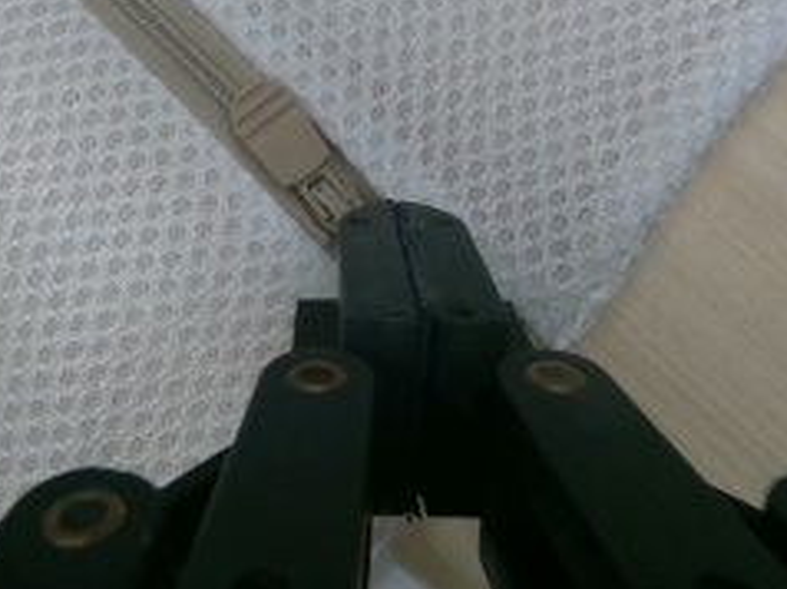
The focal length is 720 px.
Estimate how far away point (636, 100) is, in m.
0.120
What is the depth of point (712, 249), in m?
0.116
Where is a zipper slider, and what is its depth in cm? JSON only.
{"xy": [282, 140], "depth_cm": 12.0}
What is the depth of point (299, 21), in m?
0.123
